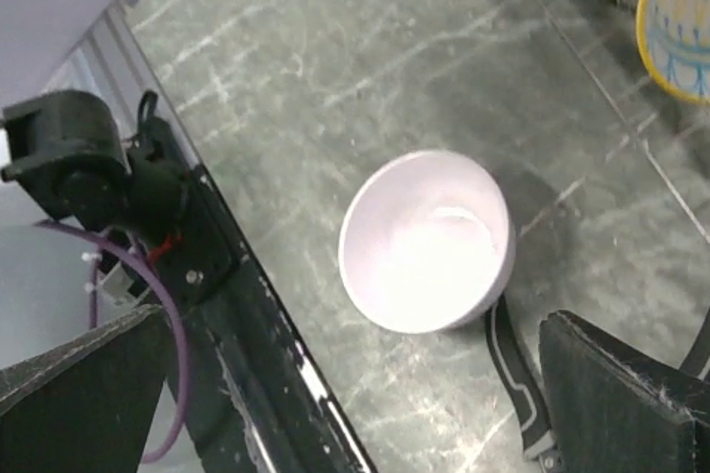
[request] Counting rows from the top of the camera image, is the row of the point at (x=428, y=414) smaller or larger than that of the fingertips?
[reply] larger
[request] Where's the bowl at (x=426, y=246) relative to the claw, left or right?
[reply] right
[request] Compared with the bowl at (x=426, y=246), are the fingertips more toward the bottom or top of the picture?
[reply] bottom
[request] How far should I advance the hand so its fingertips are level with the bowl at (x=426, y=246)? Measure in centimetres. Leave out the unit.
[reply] 19
